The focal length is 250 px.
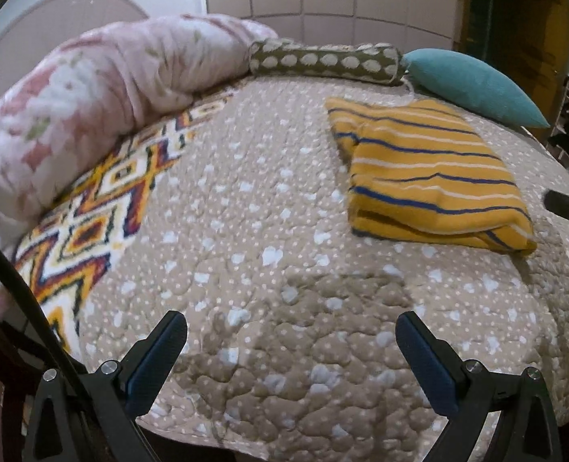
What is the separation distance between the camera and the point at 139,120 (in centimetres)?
42.7

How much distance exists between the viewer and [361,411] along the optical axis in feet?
0.38

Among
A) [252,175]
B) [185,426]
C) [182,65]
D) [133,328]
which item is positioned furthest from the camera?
[182,65]

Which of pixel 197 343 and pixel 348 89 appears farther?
pixel 348 89

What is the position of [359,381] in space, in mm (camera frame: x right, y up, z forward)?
(45, -92, 127)

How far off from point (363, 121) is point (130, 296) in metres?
0.28

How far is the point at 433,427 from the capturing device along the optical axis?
0.325 ft

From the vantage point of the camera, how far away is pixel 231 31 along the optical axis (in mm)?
514

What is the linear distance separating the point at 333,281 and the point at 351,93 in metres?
0.48

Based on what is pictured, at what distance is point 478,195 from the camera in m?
0.18

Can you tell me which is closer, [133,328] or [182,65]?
[133,328]

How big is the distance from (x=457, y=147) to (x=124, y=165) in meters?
0.47

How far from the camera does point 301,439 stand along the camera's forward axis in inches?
4.31

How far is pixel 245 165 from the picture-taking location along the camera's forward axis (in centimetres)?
29.3

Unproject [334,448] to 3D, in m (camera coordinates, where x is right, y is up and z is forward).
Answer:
(0.029, -0.129, 0.104)

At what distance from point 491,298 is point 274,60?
0.69 metres

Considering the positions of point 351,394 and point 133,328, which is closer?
point 351,394

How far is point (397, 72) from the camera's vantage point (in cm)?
49.9

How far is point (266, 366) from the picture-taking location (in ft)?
0.45

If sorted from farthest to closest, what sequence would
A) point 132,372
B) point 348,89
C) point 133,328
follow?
1. point 348,89
2. point 133,328
3. point 132,372

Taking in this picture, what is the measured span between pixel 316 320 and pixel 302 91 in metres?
0.51

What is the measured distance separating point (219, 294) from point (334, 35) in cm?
250.6

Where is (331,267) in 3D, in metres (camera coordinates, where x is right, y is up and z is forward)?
(0.036, -0.029, 0.190)
